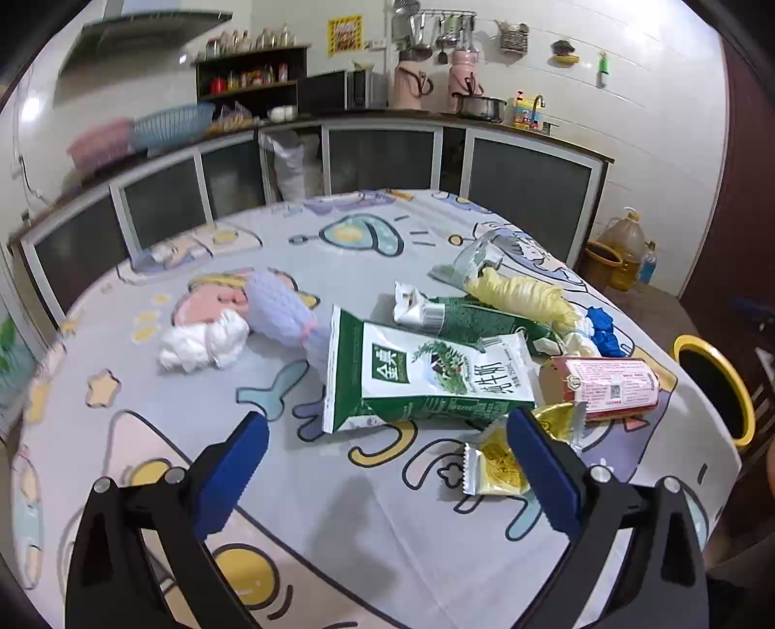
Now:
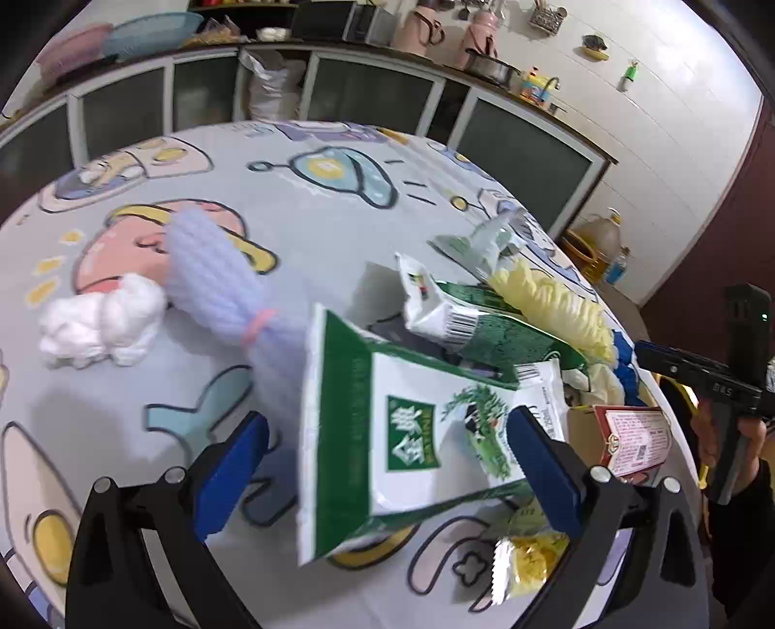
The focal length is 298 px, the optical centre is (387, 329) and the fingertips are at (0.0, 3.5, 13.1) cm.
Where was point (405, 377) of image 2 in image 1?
[385, 336]
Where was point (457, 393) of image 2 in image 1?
[421, 346]
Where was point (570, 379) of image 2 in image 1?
[540, 347]
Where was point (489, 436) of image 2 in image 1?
[456, 378]
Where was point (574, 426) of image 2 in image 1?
[543, 381]
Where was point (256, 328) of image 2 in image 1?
[307, 331]
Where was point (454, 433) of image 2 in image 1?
[422, 370]
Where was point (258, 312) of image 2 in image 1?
[308, 322]
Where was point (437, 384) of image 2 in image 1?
[406, 340]
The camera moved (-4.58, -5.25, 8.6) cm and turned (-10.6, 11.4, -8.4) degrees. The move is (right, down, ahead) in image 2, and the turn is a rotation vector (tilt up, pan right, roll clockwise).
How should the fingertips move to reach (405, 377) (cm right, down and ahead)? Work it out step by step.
Match in image 1: (385, 336)
Lens distortion: small
Without the rotation = (385, 336) rotated by (10.6, -11.4, 8.4) degrees = (328, 275)
Shift in y = 275 − 377 = -102 px
Pixels from centre = 275 − 329 = -54 px
Depth = (focal length × move down − pixels from centre × move ahead) ÷ shift = (298 × (-5.25) − (-54) × 8.6) ÷ (-102) = (-1564.5 − (-464.4)) ÷ (-102) = -1100.1 ÷ (-102) = 10.8 cm
Right of the camera = (x − centre x) × depth ÷ focal length = (405 − 387) × 10.8 ÷ 298 = 0.7 cm
Down from the camera = (y − centre y) × depth ÷ focal length = (377 − 329) × 10.8 ÷ 298 = 1.7 cm
From the fingertips = (right, down, depth) − fingertips = (0.7, 1.7, 10.8) − (0.0, 3.5, 13.1) = (0.7, -1.8, -2.3) cm
Between the fingers? no
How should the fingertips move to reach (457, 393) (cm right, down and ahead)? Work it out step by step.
Match in image 1: (421, 346)
Lens distortion: small
Without the rotation = (421, 346) rotated by (10.6, -11.4, 8.4) degrees = (363, 291)
Shift in y = 291 − 393 = -102 px
Pixels from centre = 291 − 329 = -38 px
Depth = (focal length × move down − pixels from centre × move ahead) ÷ shift = (298 × (-5.25) − (-38) × 8.6) ÷ (-102) = (-1564.5 − (-326.8)) ÷ (-102) = -1237.7 ÷ (-102) = 12.1 cm
Right of the camera ≈ 3.0 cm
Down from the camera ≈ 2.7 cm
From the fingertips = (right, down, depth) − fingertips = (3.0, 2.7, 12.1) − (0.0, 3.5, 13.1) = (3.0, -0.8, -1.0) cm
Between the fingers? maybe
